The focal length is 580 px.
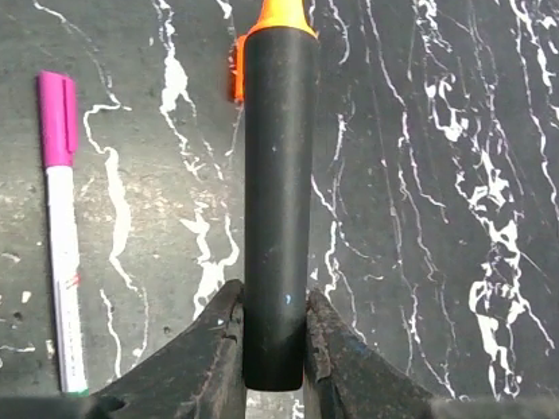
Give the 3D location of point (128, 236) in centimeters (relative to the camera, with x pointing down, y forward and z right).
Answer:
(1.2, 26.3, -6.8)

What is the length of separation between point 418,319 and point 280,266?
0.795 feet

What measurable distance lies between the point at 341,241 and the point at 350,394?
0.246 m

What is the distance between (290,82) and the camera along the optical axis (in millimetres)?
122

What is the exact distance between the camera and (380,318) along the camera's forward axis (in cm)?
33.0

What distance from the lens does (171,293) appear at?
0.270m

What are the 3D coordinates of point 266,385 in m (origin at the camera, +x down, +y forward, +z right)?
(0.038, 0.125, -0.003)

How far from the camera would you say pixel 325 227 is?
31.9 centimetres

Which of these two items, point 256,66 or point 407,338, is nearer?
point 256,66

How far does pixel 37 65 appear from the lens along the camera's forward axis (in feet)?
0.828

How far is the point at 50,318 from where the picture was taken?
0.793ft

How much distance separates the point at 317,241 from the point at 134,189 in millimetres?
103

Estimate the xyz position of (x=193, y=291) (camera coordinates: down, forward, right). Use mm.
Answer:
(39, 275, -41)

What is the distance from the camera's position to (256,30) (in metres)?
0.124

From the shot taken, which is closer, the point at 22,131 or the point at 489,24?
the point at 22,131

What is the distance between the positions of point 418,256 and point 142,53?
0.195 meters

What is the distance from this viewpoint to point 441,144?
374 mm

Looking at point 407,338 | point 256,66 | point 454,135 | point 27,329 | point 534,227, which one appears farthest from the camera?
point 534,227

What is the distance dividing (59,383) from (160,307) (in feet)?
0.173

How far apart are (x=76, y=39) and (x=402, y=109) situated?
193 millimetres

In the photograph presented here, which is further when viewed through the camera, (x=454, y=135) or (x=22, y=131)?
(x=454, y=135)

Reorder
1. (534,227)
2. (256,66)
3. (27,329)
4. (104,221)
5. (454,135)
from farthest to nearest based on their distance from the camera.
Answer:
(534,227) > (454,135) > (104,221) > (27,329) > (256,66)

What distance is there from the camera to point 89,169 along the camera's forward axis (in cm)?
25.8
